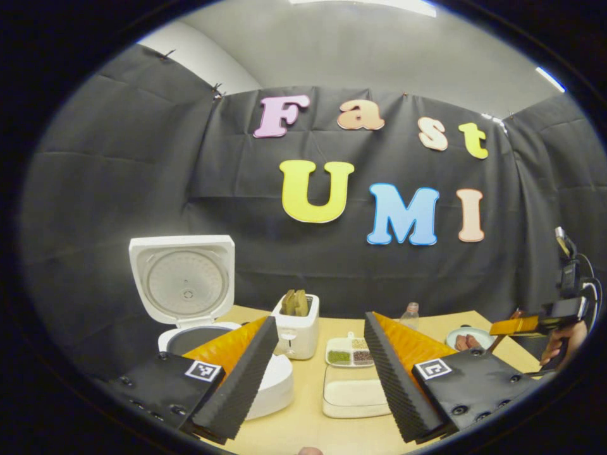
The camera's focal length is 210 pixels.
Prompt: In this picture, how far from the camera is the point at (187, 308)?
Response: About 414 millimeters

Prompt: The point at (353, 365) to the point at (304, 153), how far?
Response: About 1027 millimeters

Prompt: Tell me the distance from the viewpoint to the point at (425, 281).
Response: About 854 millimeters

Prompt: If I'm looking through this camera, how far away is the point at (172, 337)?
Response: About 328 millimeters

